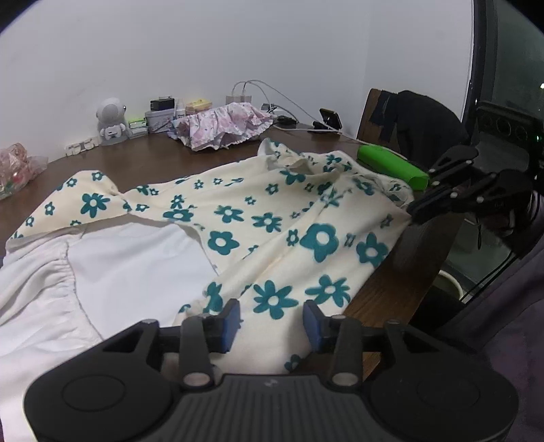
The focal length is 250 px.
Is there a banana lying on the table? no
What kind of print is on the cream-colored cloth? teal flowers
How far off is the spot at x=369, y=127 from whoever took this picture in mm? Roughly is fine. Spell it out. Nine hundred seventy-one millimetres.
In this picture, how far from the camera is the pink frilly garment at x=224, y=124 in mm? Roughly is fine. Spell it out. Four hundred forty-two millimetres.
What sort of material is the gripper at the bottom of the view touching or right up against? fabric
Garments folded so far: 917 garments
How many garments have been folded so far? 917 garments
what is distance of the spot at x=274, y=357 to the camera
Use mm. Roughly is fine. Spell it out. One hundred thirty-five millimetres.
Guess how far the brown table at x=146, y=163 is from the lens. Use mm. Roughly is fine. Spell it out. Four hundred twelve millimetres.
